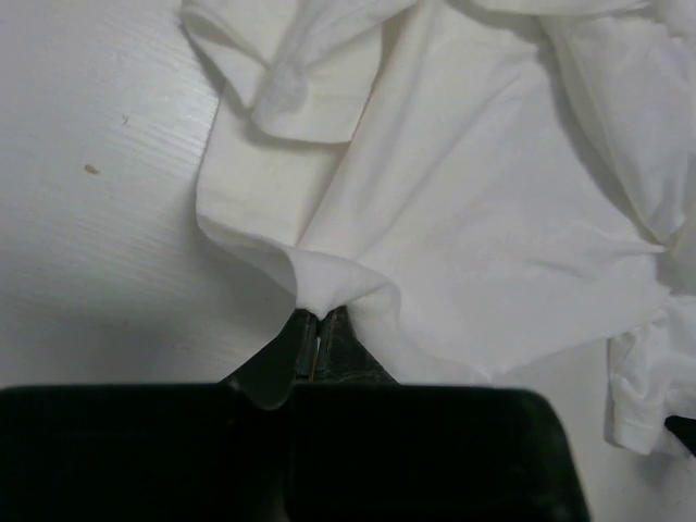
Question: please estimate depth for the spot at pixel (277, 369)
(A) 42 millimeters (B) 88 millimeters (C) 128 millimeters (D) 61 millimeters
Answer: (B) 88 millimeters

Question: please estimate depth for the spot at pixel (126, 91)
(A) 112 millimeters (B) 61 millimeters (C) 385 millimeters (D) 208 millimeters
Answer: (D) 208 millimeters

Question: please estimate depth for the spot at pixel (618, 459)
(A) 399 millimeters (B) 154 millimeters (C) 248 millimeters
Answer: (A) 399 millimeters

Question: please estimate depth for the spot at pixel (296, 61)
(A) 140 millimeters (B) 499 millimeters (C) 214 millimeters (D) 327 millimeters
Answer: (C) 214 millimeters

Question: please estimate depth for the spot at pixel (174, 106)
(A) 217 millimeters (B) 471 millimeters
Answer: (A) 217 millimeters

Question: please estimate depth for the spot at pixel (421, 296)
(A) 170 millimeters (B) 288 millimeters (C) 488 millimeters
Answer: (B) 288 millimeters

